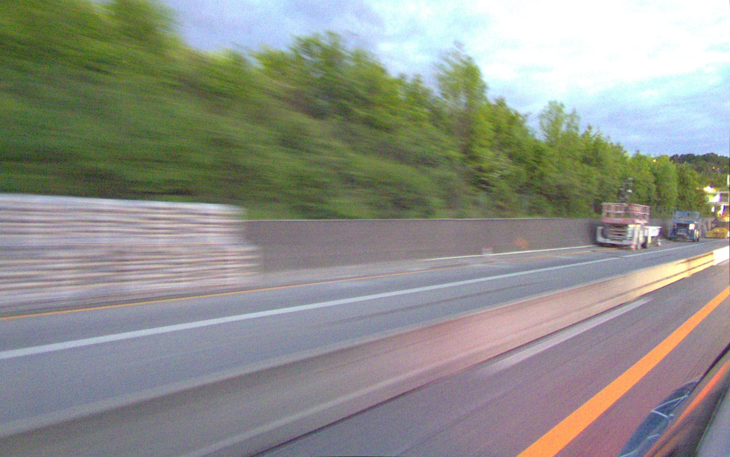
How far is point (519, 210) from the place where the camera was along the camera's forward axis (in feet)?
79.9

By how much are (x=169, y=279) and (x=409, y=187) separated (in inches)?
440

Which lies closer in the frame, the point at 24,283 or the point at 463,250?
the point at 24,283

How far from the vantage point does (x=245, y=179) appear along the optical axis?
39.8 feet

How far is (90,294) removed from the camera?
6.65 meters

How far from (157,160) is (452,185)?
13.3 meters

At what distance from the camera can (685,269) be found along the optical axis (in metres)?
11.1

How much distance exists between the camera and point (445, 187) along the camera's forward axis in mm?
18977

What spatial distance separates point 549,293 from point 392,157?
1066 cm

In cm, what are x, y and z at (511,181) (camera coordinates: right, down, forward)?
(1043, -281, 2598)

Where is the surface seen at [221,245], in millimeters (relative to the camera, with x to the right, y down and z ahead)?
(-2966, 430, 8090)

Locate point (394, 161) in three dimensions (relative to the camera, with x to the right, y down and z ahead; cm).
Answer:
(164, -284, 1778)

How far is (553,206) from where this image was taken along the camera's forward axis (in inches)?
1065

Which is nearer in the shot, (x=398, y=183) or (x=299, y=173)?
(x=299, y=173)

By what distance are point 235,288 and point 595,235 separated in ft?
88.4

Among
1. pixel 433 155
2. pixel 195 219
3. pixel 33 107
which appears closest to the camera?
pixel 195 219

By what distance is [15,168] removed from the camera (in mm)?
8653

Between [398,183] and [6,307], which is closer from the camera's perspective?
[6,307]

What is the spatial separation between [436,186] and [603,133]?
42783 millimetres

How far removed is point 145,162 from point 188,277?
13.1 ft

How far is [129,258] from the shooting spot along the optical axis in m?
7.07

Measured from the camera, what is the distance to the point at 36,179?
876 cm

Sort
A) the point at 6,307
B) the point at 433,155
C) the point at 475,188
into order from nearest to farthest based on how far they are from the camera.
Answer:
the point at 6,307 < the point at 433,155 < the point at 475,188
